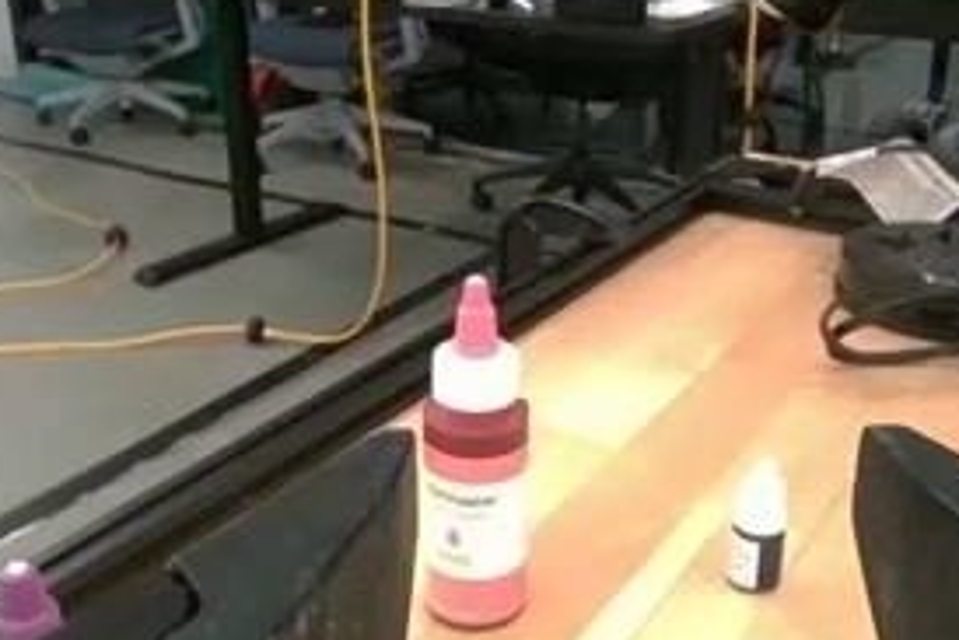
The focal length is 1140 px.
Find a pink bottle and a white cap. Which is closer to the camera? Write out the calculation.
Pink bottle: pixel (477, 410), depth ≈ 35.5 cm
White cap: pixel (757, 515), depth ≈ 39.6 cm
Comparison: 35.5 < 39.6
Closer to the camera: pink bottle
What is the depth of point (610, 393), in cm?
55.1
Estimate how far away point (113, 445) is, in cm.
213.7
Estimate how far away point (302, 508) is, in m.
0.083
